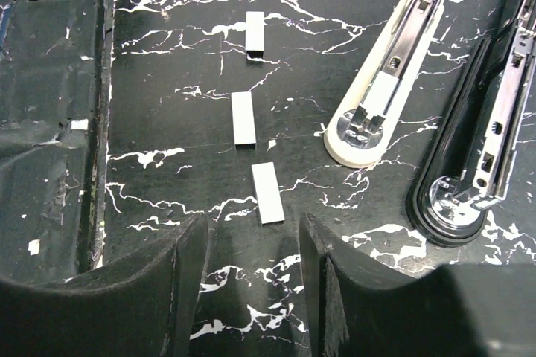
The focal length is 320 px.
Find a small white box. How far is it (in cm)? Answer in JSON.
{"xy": [264, 176], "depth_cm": 17.8}
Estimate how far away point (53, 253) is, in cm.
16.8
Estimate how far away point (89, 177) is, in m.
0.186
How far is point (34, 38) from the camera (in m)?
0.222
